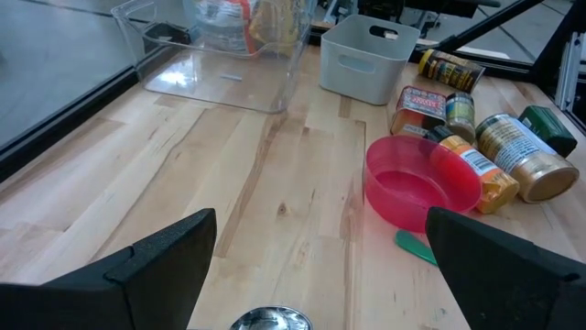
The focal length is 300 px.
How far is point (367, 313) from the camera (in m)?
0.23
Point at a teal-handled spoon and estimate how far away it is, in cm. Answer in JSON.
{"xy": [406, 239], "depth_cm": 28.7}
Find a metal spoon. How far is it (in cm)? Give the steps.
Location: (271, 317)
Opposite edges: (240, 318), (307, 318)
Size in the image = 307 - 240 = 67 px
Actual size ≈ 4.9 cm
Depth = focal length × actual size / size in the image = 300 × 4.9 / 67 = 21.9 cm
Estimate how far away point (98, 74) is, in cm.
216.1
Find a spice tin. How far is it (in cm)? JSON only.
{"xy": [546, 174], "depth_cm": 31.4}
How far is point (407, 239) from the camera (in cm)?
28.7
